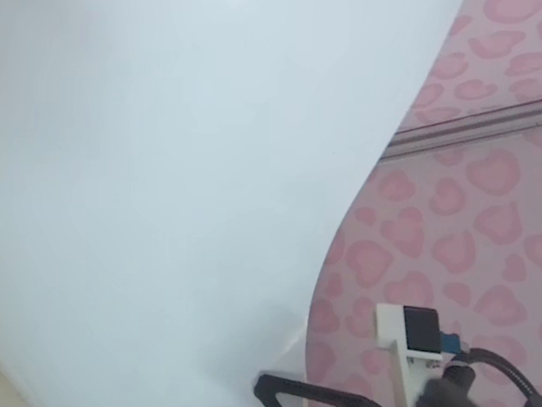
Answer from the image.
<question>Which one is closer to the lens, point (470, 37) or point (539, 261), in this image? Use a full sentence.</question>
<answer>Looking at point (470, 37) and point (539, 261), what sits nearer the lens is point (470, 37).</answer>
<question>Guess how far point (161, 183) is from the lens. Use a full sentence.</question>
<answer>Point (161, 183) lies at roughly 286 millimetres from the camera.</answer>
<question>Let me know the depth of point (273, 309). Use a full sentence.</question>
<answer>From the viewpoint of this photo, point (273, 309) is 419 millimetres away.</answer>
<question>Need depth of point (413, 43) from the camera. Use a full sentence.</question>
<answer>Measured from the camera, point (413, 43) is 266 millimetres away.</answer>
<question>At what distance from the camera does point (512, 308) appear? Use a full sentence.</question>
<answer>Measured from the camera, point (512, 308) is 914 millimetres away.</answer>
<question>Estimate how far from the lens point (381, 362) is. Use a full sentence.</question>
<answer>Along the camera's viewing axis, point (381, 362) is 969 millimetres out.</answer>
